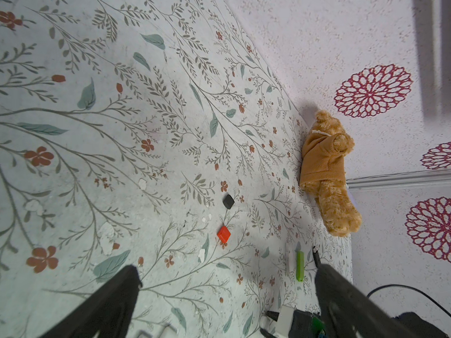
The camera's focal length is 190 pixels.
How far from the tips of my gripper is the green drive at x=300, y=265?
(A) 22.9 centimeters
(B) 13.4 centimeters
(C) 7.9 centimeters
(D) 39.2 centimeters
D
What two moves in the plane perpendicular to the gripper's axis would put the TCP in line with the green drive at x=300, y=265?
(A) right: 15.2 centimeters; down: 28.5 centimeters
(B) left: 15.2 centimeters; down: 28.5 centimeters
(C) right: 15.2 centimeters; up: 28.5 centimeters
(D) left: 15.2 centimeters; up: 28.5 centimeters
A
